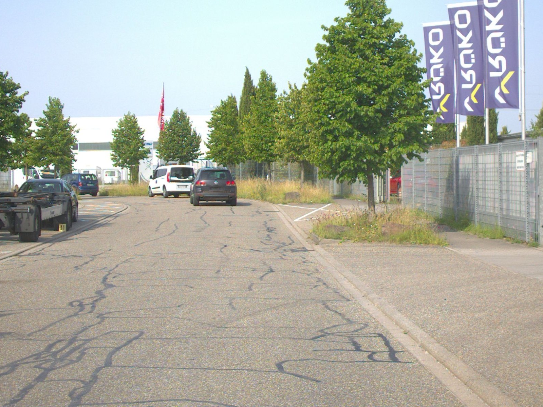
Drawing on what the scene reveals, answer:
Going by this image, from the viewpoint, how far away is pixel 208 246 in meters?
25.4

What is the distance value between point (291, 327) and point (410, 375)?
301 centimetres

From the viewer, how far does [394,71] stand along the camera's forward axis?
2631 cm

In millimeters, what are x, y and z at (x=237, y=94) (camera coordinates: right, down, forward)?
(-1989, -6396, 68491)

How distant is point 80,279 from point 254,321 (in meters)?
5.87

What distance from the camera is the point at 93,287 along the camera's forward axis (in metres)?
16.7

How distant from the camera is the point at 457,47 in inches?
1382

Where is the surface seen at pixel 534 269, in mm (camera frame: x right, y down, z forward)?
(4138, 1028, 18319)

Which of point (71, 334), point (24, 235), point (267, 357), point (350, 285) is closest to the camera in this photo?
point (267, 357)

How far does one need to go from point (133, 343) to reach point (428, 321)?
331 cm

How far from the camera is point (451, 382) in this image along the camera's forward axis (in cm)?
893

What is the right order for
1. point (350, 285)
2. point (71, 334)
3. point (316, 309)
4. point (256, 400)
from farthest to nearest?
point (350, 285), point (316, 309), point (71, 334), point (256, 400)

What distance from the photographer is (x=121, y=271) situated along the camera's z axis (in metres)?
19.2

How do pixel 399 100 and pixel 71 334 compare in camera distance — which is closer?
pixel 71 334

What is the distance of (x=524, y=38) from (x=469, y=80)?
461cm

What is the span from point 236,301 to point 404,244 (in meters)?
10.0

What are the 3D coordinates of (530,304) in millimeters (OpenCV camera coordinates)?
(3018, 1168, 13563)

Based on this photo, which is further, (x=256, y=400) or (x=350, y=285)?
(x=350, y=285)

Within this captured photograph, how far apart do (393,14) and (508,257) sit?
859 centimetres

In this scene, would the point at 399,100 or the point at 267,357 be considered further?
the point at 399,100

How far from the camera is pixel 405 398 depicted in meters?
8.32

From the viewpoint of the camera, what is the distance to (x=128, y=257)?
74.2ft

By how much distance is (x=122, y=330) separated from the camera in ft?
39.0
